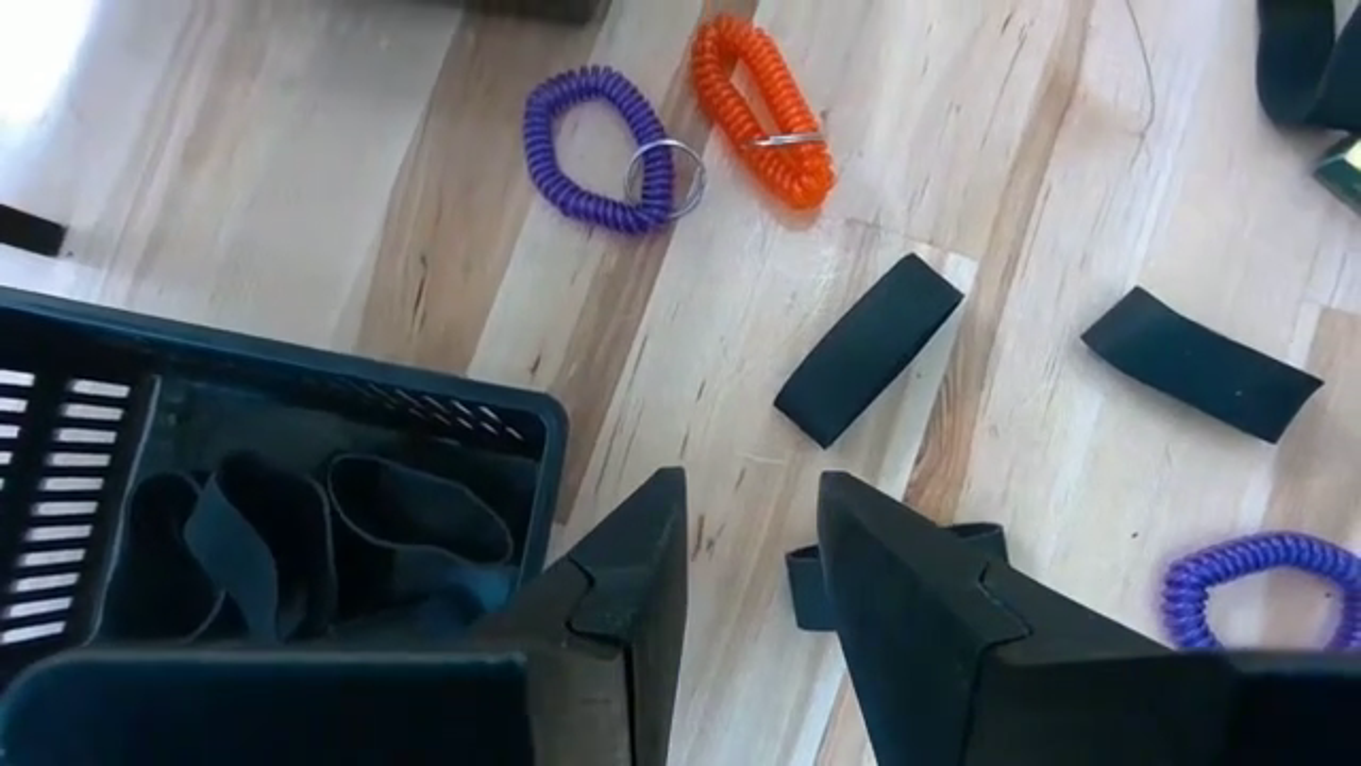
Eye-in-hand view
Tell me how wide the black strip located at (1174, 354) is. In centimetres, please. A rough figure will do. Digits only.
2

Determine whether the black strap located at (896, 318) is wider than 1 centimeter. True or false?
true

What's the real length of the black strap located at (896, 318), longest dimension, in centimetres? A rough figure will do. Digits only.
6

